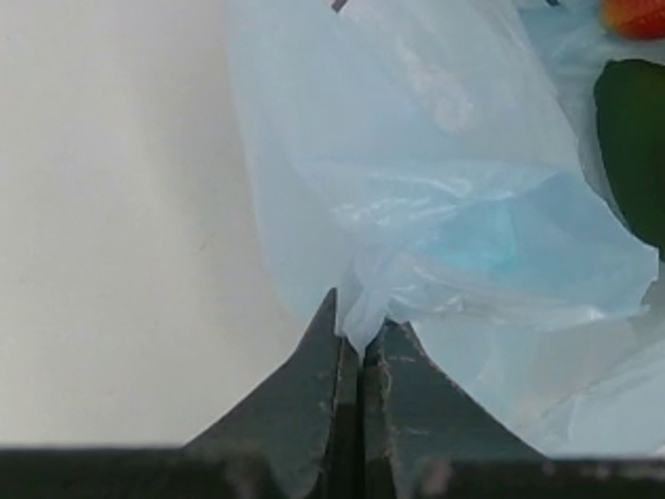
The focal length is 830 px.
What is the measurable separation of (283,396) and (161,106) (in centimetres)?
30.8

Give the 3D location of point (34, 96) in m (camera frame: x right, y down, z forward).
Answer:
(-0.145, -0.075, 0.401)

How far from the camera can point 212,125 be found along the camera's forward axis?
376 mm

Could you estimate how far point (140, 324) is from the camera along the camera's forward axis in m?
0.364

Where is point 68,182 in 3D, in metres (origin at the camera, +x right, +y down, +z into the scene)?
(-0.123, -0.032, 0.387)

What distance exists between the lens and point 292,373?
10.5cm

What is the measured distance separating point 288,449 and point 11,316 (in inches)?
12.97

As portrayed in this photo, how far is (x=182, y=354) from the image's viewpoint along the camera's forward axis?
0.357 meters

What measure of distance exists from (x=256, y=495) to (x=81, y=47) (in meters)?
0.396

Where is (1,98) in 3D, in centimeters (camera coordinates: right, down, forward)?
(-16.2, -7.4, 40.5)

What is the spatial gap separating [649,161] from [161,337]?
214 mm

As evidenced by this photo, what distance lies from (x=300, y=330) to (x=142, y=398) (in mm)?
74

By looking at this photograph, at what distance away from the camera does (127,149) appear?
38.3cm

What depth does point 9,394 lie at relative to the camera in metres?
0.371

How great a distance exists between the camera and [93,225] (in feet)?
1.244

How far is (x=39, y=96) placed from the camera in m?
0.400

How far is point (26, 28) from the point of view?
410 millimetres
